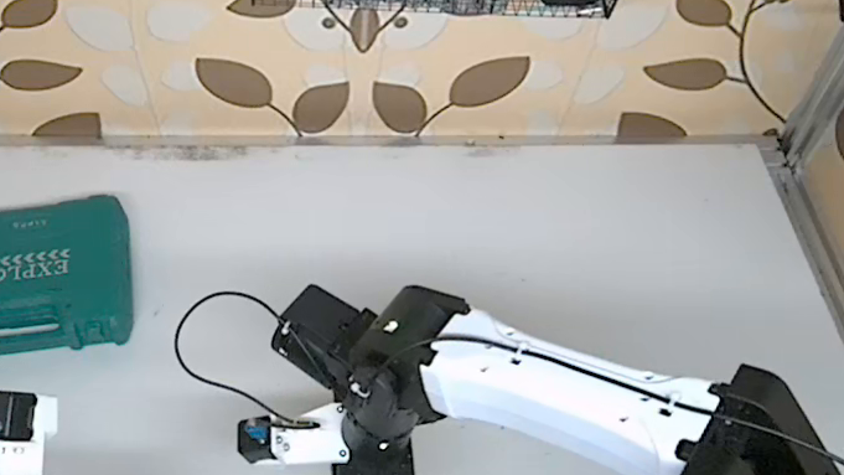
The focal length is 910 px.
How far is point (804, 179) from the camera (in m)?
1.25
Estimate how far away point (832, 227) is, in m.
1.20
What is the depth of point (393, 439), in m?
0.72
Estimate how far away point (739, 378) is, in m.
0.52
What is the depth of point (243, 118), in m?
1.24
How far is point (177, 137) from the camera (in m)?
1.27
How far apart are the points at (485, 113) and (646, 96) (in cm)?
20.9
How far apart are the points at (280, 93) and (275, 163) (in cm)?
9.3
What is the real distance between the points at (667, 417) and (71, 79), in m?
0.90
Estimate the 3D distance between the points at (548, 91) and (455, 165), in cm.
15.6
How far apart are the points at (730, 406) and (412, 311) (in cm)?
21.0
